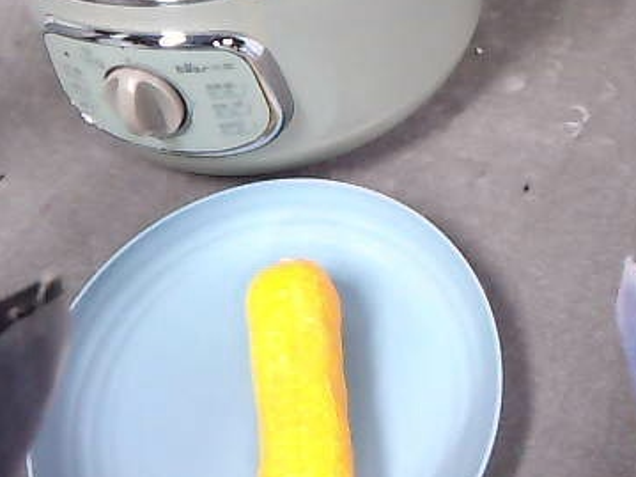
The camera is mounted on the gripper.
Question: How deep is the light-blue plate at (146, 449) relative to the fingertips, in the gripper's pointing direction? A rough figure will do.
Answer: 6 in

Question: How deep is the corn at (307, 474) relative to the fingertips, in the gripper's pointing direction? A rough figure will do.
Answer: 5 in

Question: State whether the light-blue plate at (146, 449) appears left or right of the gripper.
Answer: Left

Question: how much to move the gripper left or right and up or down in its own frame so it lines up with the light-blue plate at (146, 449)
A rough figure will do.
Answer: Left 3 in; down 7 in

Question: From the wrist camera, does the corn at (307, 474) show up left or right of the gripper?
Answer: Left

